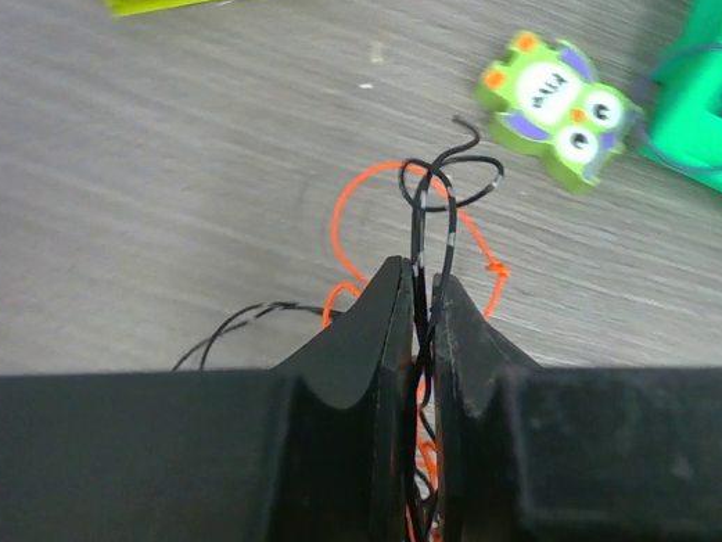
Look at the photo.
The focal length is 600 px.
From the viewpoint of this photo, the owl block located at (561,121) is 26.8 cm away.
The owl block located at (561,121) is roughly 6.7 cm across.
